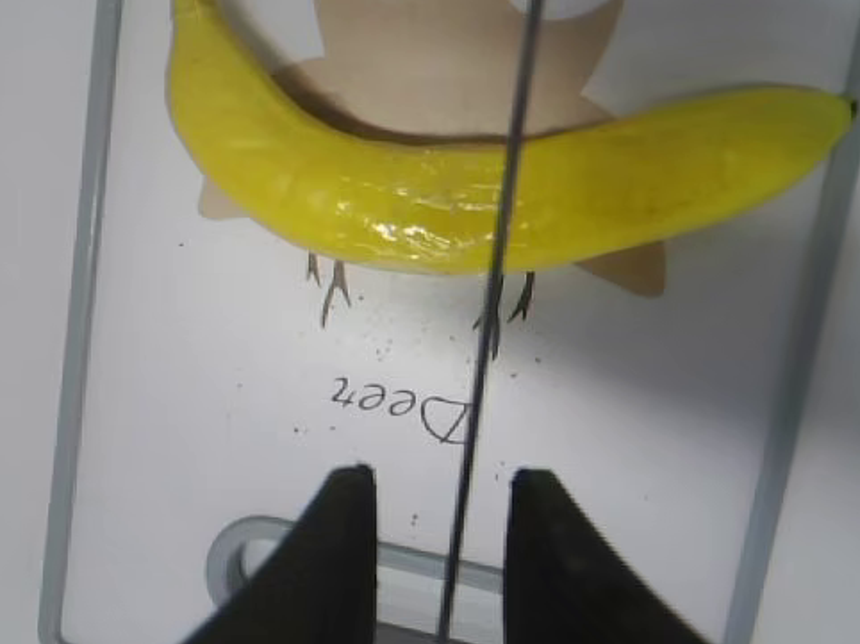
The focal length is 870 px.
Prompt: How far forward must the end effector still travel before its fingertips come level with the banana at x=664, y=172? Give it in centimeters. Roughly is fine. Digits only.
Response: 11

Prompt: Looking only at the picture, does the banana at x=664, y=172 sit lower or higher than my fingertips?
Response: higher

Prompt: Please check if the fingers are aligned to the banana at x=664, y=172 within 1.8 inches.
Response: no

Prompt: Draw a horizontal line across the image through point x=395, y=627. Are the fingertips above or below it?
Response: above

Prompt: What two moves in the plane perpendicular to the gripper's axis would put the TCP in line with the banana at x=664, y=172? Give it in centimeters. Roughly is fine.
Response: right by 6, up by 3

